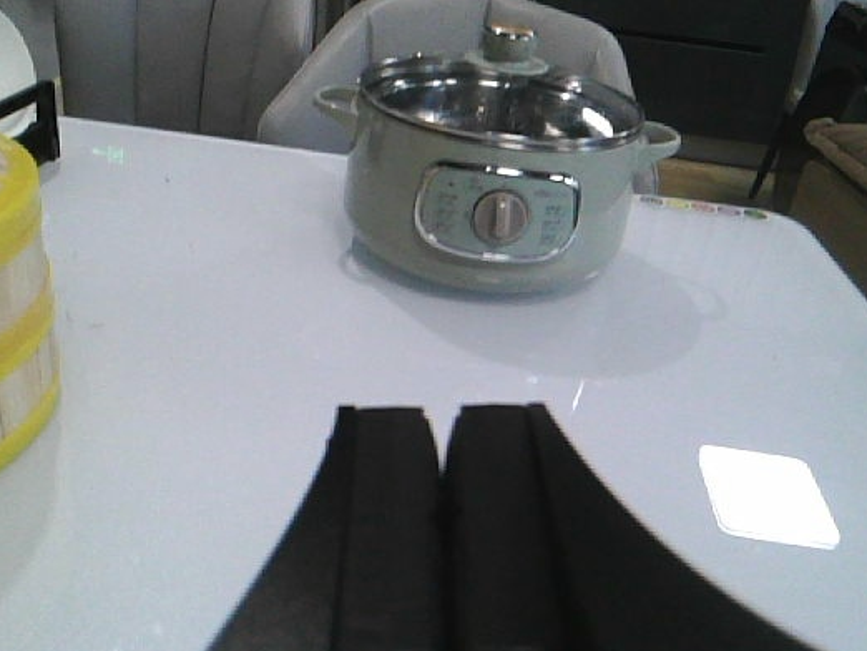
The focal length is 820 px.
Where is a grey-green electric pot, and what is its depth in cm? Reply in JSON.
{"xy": [489, 176], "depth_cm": 58.1}
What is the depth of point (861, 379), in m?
0.62
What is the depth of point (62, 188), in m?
0.74
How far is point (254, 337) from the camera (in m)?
0.57
